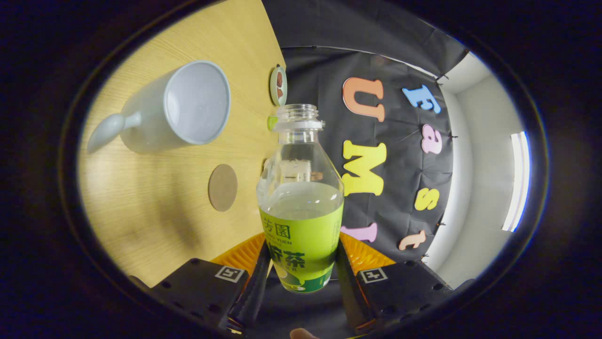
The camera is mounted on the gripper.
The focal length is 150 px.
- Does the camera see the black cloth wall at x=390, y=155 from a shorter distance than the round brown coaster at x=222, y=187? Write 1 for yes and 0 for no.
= 0
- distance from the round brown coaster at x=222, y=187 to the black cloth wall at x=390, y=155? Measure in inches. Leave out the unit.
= 34.7
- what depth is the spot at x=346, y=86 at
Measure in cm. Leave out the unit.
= 72.8
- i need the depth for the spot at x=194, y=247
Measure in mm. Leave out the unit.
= 193
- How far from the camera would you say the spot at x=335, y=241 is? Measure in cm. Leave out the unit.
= 11.0
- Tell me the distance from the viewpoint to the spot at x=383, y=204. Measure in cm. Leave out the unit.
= 84.6
